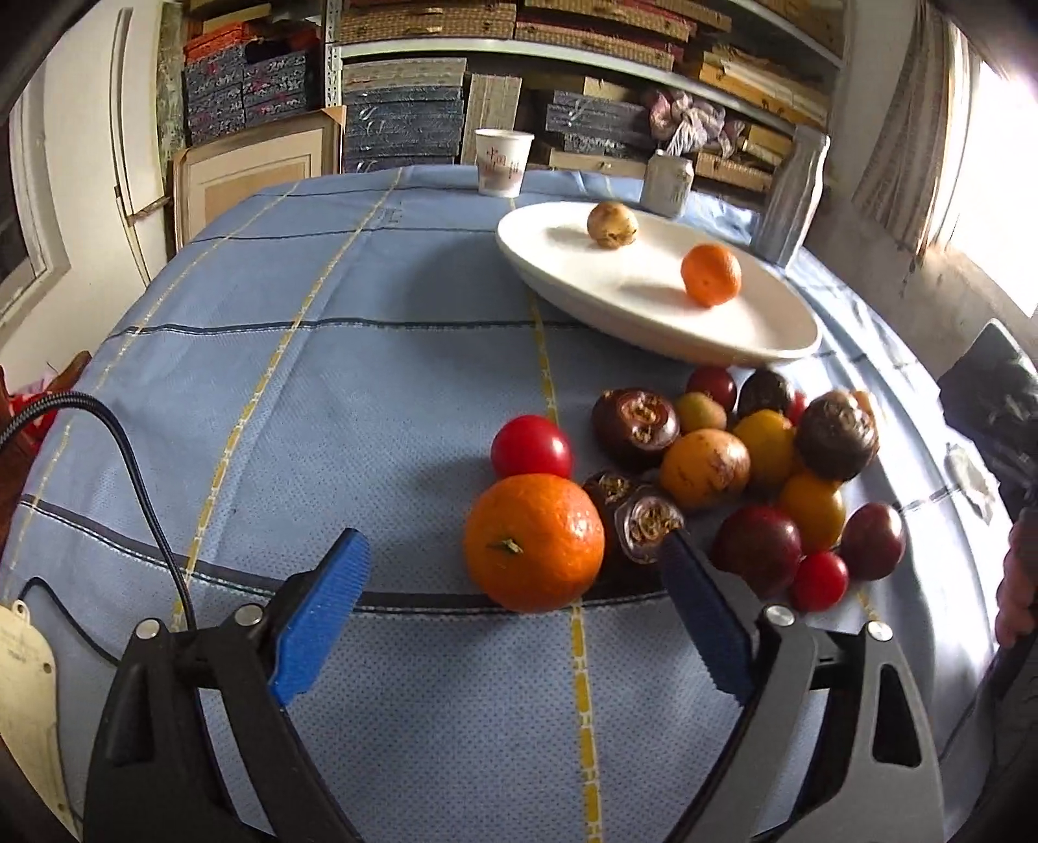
Would you say the white plate or the tall silver bottle is farther from the camera?
[A] the white plate
[B] the tall silver bottle
B

Estimate the orange @ <535, 537>'s real width, not how big it looks in the image.
[A] 24 mm
[B] 13 mm
[C] 44 mm
[D] 79 mm
C

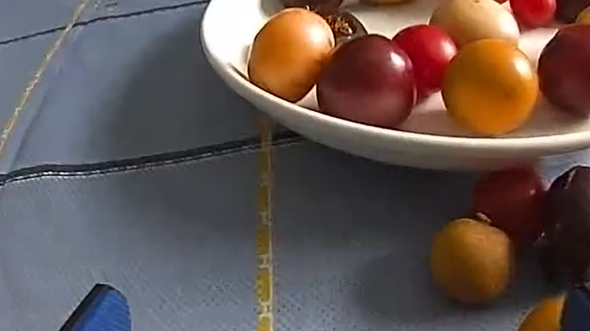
Would you say the white bowl or the orange fruit @ <487, 83> is farther from the camera?
[A] the orange fruit
[B] the white bowl
B

Estimate the orange fruit @ <487, 83>'s real width, not how big it looks in the image.
[A] 55 mm
[B] 38 mm
B

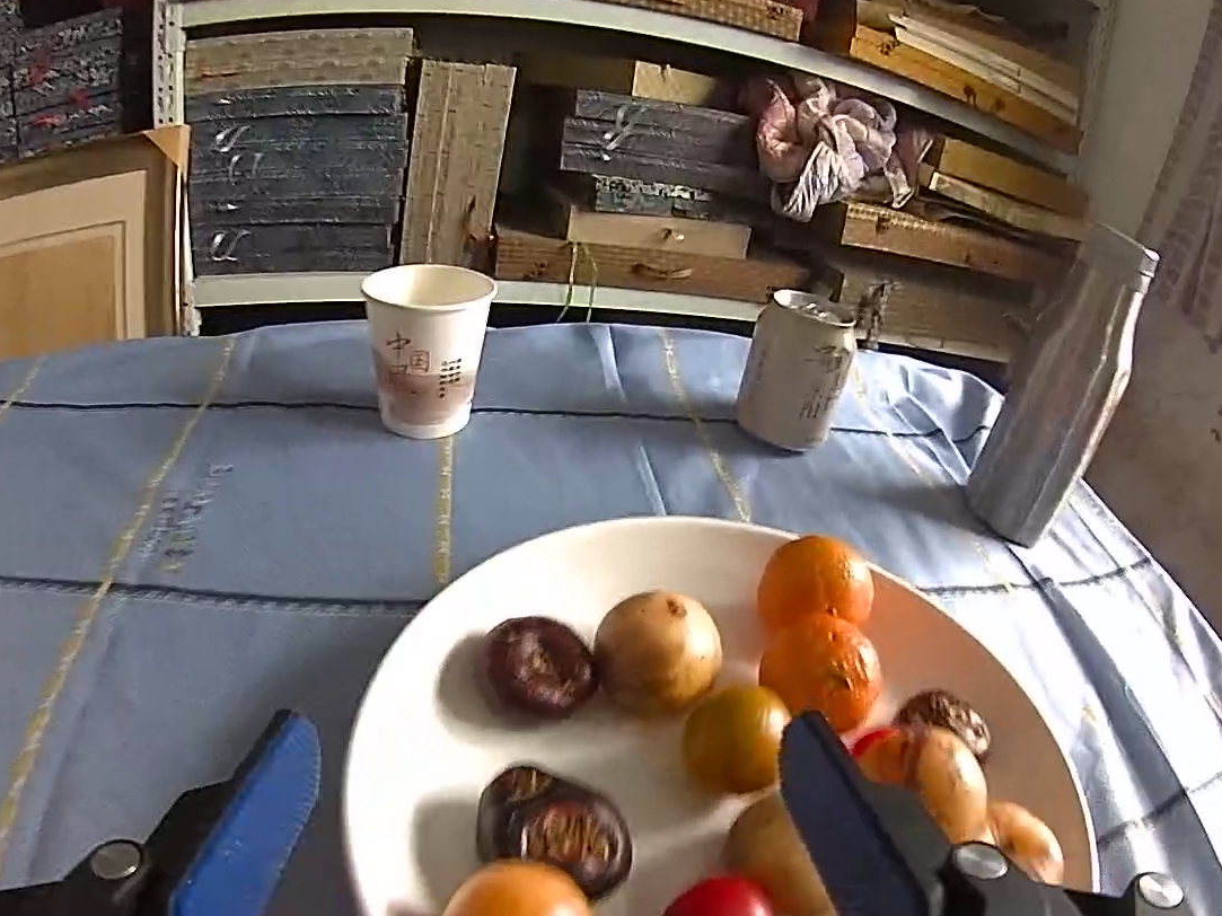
Would you say the white plate or the paper cup is farther from the camera?
[A] the paper cup
[B] the white plate
A

